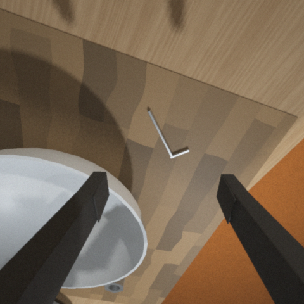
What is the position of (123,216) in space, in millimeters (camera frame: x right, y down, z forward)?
(-35, 81, 228)

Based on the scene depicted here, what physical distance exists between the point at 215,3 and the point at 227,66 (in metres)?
0.04

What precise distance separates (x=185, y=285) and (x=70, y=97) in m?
2.39

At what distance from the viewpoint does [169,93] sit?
163 mm

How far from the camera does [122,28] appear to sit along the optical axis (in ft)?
0.47

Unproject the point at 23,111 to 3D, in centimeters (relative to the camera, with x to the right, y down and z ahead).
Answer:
(-12.4, -4.0, 18.1)

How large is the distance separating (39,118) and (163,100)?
125 millimetres

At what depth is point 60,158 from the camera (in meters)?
0.14

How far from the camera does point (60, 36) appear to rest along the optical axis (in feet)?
0.48

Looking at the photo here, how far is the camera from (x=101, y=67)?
15.6 centimetres

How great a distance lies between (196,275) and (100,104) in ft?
7.17

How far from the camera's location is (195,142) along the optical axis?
0.609 ft

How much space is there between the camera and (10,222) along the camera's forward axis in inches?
9.09

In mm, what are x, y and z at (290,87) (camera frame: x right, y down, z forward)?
(125, -58, 153)

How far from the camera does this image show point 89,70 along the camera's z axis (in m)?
0.16

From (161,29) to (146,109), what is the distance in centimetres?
6.5

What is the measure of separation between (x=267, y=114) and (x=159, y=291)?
37.6 cm

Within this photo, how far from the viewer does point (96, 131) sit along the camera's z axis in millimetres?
187
